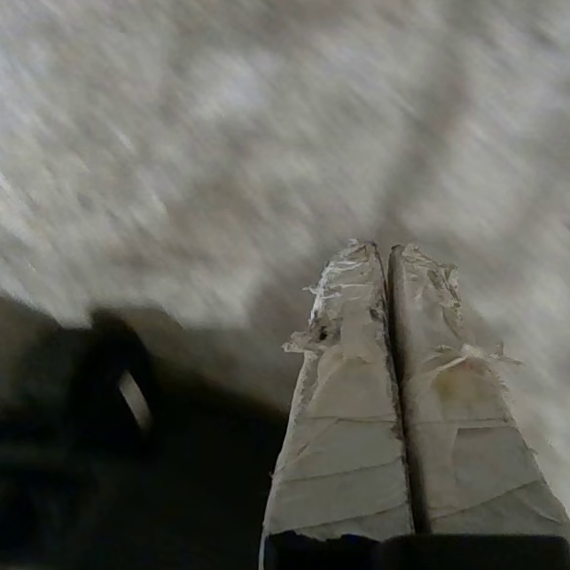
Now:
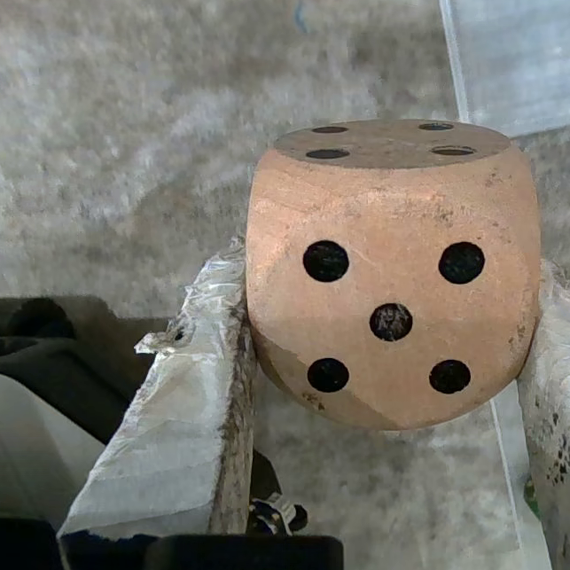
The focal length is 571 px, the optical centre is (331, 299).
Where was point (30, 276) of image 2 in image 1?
[77, 288]
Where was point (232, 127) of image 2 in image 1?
[277, 104]
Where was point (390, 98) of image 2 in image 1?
[513, 44]
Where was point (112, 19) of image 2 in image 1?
out of view
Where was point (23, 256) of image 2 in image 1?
[63, 269]
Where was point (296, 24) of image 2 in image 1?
out of view
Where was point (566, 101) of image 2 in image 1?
out of view
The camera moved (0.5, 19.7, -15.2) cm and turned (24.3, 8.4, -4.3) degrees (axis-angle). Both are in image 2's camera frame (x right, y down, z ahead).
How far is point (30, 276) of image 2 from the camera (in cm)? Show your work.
Same point in image 1: (77, 288)
Lens distortion: small
Corrected for the turn = (77, 288) rotated by (-24.3, -8.4, 4.3) degrees = (-68, 527)
Shift in y = 527 − 276 = 251 px
Pixels from centre = 527 − 299 = 228 px
Depth = (focal length × move down − pixels from centre × move ahead) ÷ shift = (571 × 19.7 − 228 × (-15.2)) ÷ 251 = (11248.7 − (-3465.6)) ÷ 251 = 14714.3 ÷ 251 = 58.6 cm
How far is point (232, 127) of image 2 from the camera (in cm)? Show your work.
Same point in image 1: (277, 104)
Lens distortion: small
Corrected for the turn = (277, 104) rotated by (-24.3, -8.4, 4.3) degrees = (200, 346)
Shift in y = 346 − 127 = 219 px
Pixels from centre = 346 − 299 = 47 px
Depth = (focal length × move down − pixels from centre × move ahead) ÷ shift = (571 × 19.7 − 47 × (-15.2)) ÷ 219 = (11248.7 − (-714.4)) ÷ 219 = 11963.1 ÷ 219 = 54.6 cm
